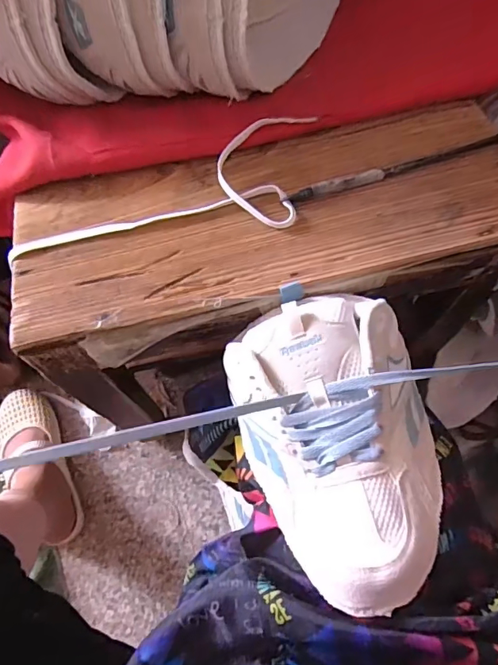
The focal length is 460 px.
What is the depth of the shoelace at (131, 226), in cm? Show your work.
Edges: (8, 253), (297, 212)
True size ≈ 23.8 cm
Size in the image = √((297 − 8)² + (253 − 212)²) = 292 px
Distance from the camera = focal length × true size / size in the image = 460 × 23.8 / 292 = 37.5 cm
